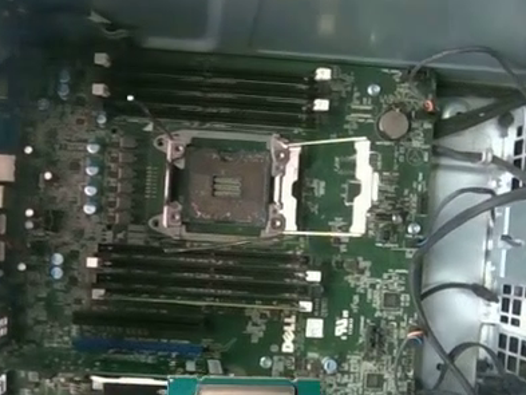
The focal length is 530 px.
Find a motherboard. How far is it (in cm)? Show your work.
Pixel: (210, 216)
Opposite edges: (0, 279), (406, 279)
Size in the image = 406 - 0 = 406 px
Physical size: about 28.5 cm
Depth = focal length * physical size / size in the image = 530 * 28.5 / 406 = 37.2 cm
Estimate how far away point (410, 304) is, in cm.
37.8
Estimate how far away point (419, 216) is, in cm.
37.5
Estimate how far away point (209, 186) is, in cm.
36.7
